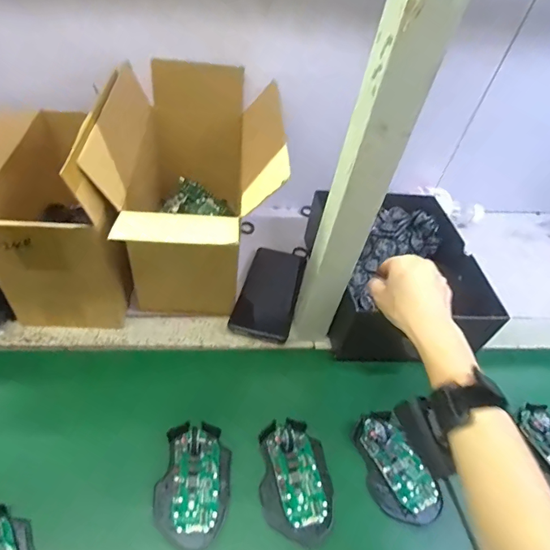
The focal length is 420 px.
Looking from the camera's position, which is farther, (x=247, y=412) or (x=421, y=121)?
(x=421, y=121)

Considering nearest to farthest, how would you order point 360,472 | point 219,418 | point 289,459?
point 289,459 → point 360,472 → point 219,418

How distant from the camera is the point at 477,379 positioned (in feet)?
1.086

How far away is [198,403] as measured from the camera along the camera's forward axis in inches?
21.29

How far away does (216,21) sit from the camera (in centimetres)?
54.3

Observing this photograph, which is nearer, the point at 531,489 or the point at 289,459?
the point at 531,489

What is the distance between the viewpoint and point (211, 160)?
65.2cm

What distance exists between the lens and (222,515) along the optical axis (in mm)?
401

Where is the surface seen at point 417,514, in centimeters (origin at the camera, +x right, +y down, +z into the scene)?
(14.5, 24.5, 42.4)

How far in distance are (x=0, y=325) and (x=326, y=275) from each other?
411 millimetres

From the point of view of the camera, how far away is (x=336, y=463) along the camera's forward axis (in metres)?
0.493

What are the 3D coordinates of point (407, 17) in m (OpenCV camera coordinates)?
(0.081, -0.159, 0.274)

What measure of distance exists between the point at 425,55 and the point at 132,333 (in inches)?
16.76

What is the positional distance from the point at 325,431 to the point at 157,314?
264 millimetres

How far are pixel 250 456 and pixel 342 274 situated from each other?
0.265 m

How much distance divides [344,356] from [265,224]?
26.9cm

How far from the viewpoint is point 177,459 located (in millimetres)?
420

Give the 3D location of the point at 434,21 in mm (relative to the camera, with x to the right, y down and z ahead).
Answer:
(99, -158, 280)

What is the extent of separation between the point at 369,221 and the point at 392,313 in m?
0.094

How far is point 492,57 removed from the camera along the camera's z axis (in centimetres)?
61.5

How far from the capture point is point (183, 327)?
539 mm

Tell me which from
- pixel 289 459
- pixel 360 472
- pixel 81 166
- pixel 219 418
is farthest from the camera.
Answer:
pixel 219 418

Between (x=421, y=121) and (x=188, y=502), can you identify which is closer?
(x=188, y=502)
